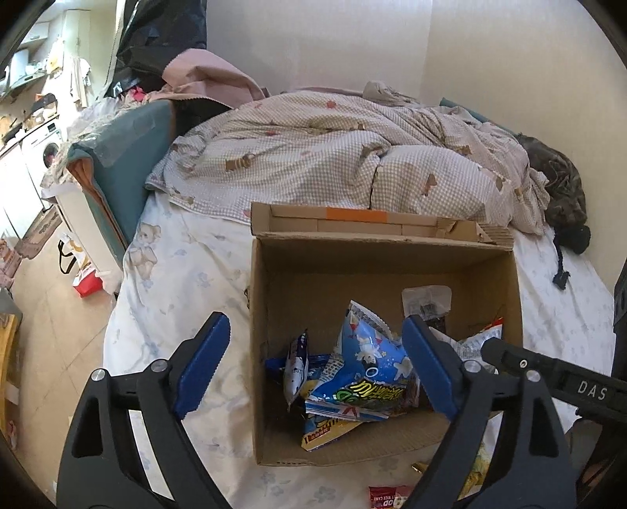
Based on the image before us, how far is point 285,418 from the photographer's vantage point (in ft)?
0.68

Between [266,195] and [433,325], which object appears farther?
[266,195]

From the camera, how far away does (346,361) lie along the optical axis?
0.19 metres

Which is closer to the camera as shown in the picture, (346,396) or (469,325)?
(346,396)

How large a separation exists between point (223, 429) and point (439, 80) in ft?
6.36

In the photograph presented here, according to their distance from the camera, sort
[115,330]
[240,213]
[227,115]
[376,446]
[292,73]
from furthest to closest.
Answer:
1. [292,73]
2. [227,115]
3. [240,213]
4. [115,330]
5. [376,446]

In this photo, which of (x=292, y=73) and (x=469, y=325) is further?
(x=292, y=73)

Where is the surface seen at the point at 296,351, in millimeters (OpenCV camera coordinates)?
(-18, 92, 209)

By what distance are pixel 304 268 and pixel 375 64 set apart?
63.51 inches

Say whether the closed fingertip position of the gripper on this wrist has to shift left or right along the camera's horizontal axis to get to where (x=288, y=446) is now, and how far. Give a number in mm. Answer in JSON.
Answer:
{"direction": "left", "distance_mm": 23}

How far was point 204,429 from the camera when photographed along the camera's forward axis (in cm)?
18.7

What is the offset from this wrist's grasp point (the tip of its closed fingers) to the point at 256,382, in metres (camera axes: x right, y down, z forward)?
(-0.043, 0.062, 0.024)

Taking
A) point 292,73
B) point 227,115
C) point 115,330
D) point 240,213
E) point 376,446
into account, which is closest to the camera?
point 376,446

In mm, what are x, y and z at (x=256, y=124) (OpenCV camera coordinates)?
(-149, -320, 540)

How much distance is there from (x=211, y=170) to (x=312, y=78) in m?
1.16

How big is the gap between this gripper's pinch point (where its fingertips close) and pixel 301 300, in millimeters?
135

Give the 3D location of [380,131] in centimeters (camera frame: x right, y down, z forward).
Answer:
(15.3, -27.9, 50.1)

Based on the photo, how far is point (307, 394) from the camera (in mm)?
170

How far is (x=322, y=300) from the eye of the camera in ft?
0.87

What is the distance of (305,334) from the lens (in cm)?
22.7

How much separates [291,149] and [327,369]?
0.46 metres

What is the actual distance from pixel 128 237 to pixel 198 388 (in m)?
0.45

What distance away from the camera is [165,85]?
1.814 ft

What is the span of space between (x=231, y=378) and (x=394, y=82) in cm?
180.3

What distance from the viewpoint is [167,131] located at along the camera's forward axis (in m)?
0.55

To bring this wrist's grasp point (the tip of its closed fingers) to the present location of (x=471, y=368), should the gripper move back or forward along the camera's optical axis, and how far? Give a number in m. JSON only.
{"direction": "back", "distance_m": 0.066}

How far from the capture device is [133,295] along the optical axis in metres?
0.29
